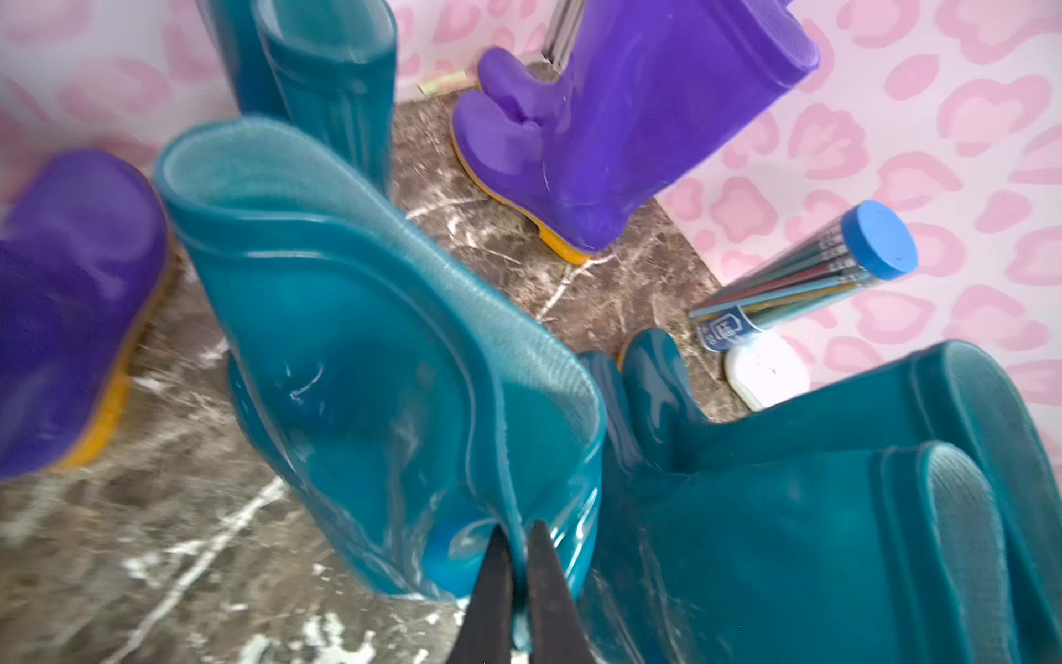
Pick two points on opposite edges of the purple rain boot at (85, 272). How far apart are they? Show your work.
Physical size: about 23.3 cm
Edge pixels: (85, 149), (85, 462)
Size in the image = 462 - 149 = 313 px
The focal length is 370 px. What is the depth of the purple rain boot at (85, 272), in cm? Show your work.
Depth = focal length * physical size / size in the image = 370 * 23.3 / 313 = 27.5 cm
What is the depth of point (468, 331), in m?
0.10
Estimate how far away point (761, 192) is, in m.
0.51
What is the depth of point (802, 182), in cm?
46.3
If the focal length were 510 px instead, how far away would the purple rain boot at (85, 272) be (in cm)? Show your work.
Depth = focal length * physical size / size in the image = 510 * 23.3 / 313 = 38.0 cm
